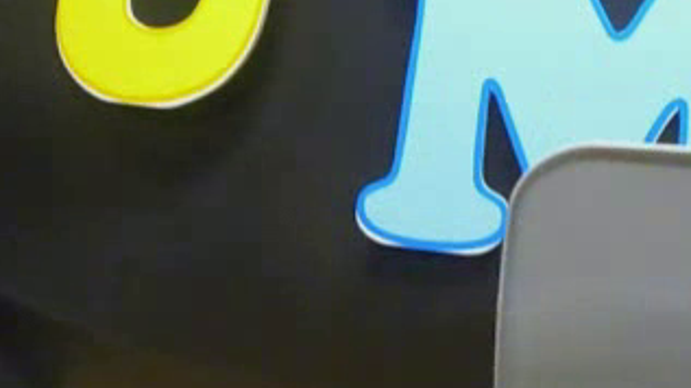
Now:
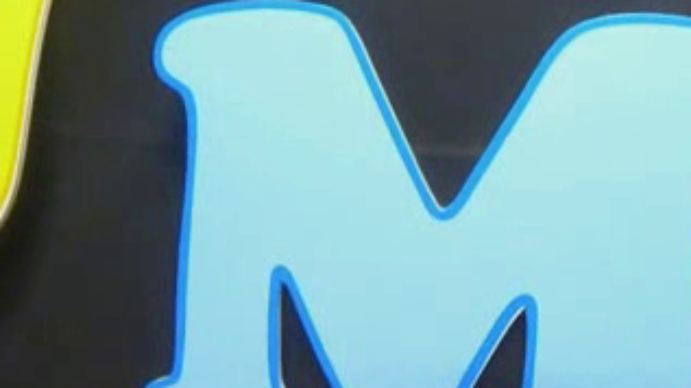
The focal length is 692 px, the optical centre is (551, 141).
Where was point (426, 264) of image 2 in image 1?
[605, 73]
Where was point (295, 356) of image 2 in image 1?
[496, 153]
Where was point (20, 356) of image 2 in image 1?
[233, 182]
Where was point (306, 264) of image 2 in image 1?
[512, 76]
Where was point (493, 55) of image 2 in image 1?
out of view
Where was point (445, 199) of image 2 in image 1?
[620, 27]
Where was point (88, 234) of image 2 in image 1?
[318, 69]
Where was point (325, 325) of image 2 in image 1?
[524, 125]
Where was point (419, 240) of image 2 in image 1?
[601, 55]
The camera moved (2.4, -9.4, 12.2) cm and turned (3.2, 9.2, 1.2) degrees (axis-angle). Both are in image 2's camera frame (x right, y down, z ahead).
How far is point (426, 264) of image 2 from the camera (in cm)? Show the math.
In image 1: (605, 73)
Lens distortion: too large to triangulate
Depth: about 33.1 cm
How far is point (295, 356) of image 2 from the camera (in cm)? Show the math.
In image 1: (496, 153)
Lens distortion: too large to triangulate
Depth: about 33.1 cm
